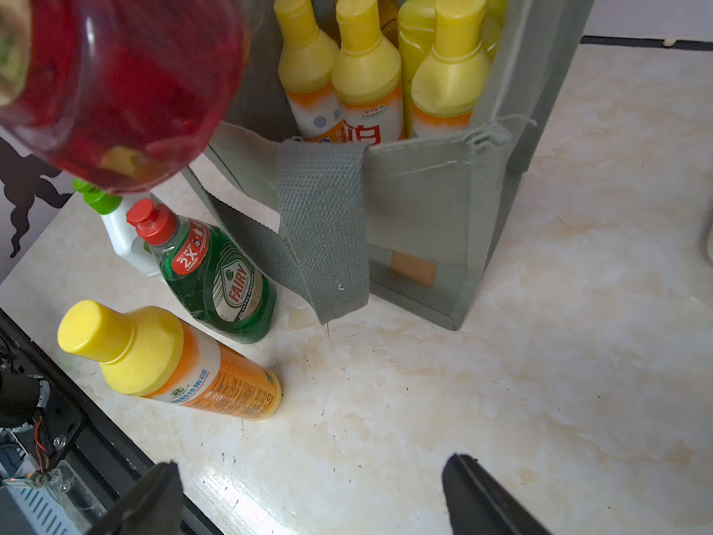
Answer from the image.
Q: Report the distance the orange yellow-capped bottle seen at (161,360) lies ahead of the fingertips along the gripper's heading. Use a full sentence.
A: The approach depth from the fingertips to the orange yellow-capped bottle seen at (161,360) is about 100 millimetres.
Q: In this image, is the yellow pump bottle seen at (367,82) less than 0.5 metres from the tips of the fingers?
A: yes
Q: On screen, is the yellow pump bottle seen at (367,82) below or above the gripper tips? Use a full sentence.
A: In the photo, the yellow pump bottle seen at (367,82) is above the gripper tips.
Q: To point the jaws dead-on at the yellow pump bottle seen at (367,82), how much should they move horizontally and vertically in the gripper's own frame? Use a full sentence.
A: Aligning the claw with the yellow pump bottle seen at (367,82) in the gripper's own frame takes 37 millimetres to the right and 104 millimetres up.
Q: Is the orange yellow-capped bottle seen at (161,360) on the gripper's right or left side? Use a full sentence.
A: Relative to the gripper, the orange yellow-capped bottle seen at (161,360) is on the left.
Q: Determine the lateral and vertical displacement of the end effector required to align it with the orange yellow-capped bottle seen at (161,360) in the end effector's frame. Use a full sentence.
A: To line the gripper up with the orange yellow-capped bottle seen at (161,360) in its own frame, it should move 93 millimetres to the left and 39 millimetres down.
